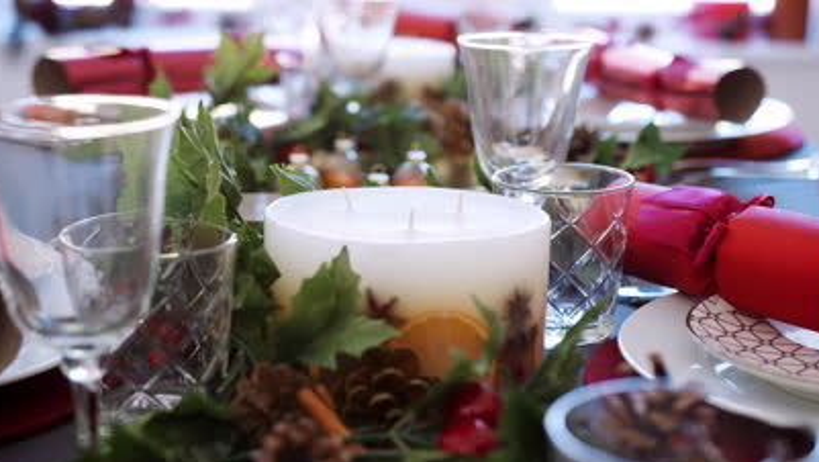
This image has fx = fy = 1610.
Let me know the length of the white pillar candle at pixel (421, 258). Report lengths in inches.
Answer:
5.4
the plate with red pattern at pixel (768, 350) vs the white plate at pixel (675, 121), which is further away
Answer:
white plate
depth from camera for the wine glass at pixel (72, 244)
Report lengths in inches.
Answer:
28.6
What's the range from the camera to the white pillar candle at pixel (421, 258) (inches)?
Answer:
30.0
